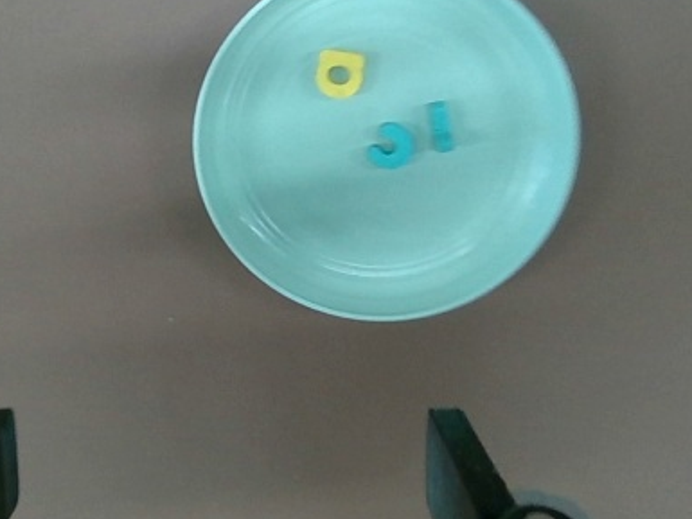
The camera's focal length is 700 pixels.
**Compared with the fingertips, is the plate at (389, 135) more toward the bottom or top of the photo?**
Top.

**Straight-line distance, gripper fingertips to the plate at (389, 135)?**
0.235m.

